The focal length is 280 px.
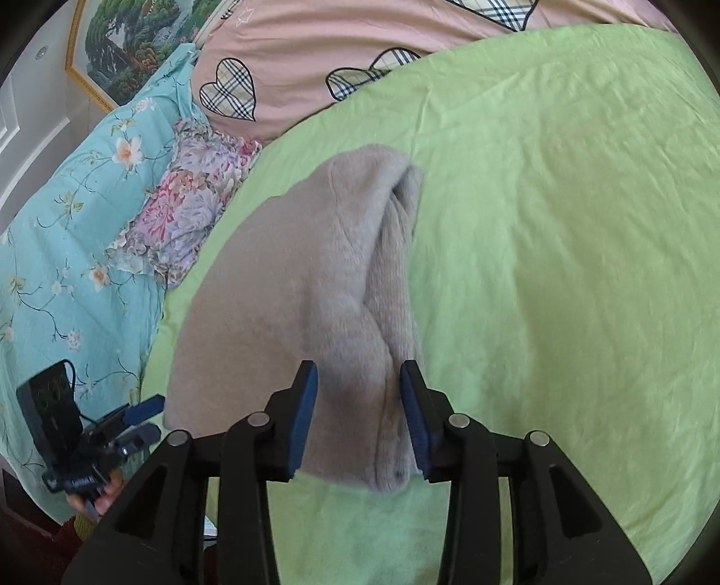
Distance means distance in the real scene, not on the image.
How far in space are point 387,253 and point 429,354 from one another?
6.5 centimetres

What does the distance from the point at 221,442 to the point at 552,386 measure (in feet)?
0.46

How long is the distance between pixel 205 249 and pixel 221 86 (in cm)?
41.3

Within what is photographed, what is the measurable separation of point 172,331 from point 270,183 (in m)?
0.33

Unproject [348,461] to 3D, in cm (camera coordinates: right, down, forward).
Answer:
(-0.3, 7.5, 11.3)

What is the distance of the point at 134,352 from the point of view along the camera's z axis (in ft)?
1.45

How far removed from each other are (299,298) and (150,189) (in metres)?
0.68

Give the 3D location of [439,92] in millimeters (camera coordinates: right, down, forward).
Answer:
(113, -279, 290)

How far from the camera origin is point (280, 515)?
141 millimetres

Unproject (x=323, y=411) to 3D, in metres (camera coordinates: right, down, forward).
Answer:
(-0.016, 0.055, 0.128)

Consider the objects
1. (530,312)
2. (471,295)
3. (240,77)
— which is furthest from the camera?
(240,77)

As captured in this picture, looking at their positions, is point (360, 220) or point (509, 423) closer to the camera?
point (509, 423)

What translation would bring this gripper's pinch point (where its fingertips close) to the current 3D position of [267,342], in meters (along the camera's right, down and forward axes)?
(-0.056, -0.009, 0.036)

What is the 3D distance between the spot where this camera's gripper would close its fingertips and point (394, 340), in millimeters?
24

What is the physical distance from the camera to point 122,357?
421 millimetres

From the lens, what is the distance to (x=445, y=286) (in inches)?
7.00

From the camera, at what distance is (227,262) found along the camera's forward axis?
0.803 feet

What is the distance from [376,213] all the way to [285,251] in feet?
0.23

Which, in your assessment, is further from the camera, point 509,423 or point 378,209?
point 378,209

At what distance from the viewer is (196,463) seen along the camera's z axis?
62mm

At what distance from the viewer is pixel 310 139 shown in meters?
0.45

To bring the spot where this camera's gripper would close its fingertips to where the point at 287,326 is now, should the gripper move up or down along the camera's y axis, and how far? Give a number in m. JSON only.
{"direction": "up", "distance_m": 0.020}

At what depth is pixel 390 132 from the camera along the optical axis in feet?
1.02

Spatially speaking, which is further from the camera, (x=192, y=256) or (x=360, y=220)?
(x=192, y=256)

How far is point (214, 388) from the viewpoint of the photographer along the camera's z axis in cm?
17.7

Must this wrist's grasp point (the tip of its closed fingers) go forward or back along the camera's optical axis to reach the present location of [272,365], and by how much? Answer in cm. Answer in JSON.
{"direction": "forward", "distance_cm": 2.8}

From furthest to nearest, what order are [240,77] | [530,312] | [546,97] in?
[240,77] > [546,97] > [530,312]
